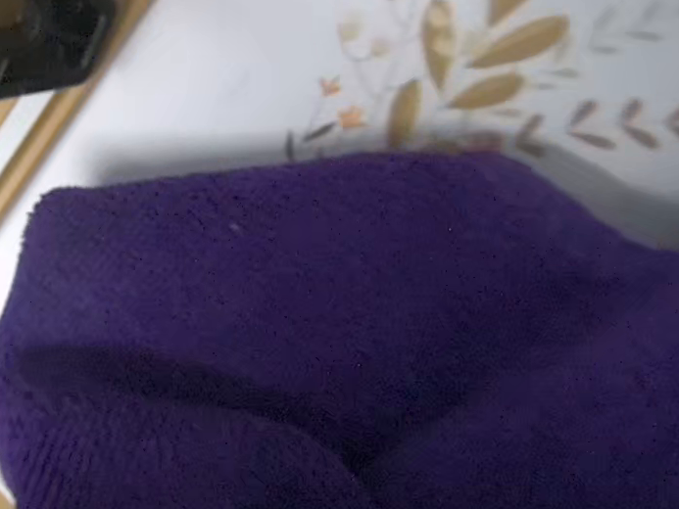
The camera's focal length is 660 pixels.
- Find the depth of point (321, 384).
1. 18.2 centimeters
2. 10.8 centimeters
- 2
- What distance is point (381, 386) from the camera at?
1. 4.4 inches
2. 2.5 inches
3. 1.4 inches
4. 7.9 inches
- 1
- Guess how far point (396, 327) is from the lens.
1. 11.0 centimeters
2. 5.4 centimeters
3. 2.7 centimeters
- 1
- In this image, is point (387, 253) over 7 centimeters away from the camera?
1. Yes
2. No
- 1
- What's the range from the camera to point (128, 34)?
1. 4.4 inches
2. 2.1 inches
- 1
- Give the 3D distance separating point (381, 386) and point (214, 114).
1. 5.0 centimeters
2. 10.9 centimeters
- 1
